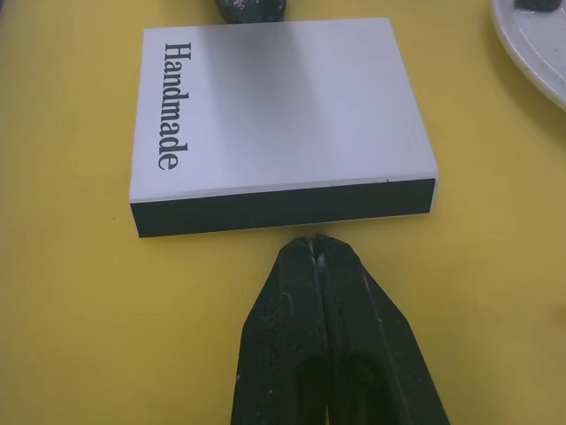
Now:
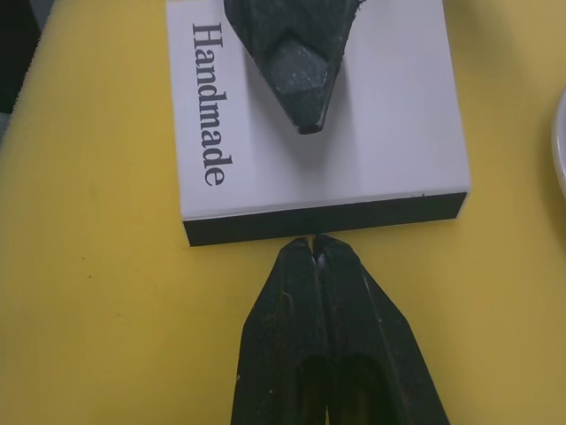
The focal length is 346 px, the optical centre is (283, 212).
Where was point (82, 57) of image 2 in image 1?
[43, 11]
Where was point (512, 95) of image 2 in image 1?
out of view
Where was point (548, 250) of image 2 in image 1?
[505, 106]
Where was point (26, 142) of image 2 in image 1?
out of view
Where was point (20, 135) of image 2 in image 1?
out of view
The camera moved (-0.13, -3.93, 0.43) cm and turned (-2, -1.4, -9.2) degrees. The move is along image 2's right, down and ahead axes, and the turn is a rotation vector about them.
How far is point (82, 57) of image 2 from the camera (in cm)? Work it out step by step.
Match in image 1: (43, 11)
Lens distortion: small
Corrected for the turn = (43, 11) rotated by (2, 1.4, 9.2) degrees = (86, -38)
Shift in y = -38 - 57 = -95 px
Pixels from centre = -38 - 212 = -250 px
Depth = (focal length × move down - pixels from centre × move ahead) / shift = (346 × (-3.93) - (-250) × 0.43) / (-95) = (-1359.78 - (-107.5)) / (-95) = -1252.28 / (-95) = 13.2 cm
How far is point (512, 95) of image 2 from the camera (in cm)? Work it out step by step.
Match in image 1: out of view, so can't triangulate
Estimated depth ≈ 13.0 cm
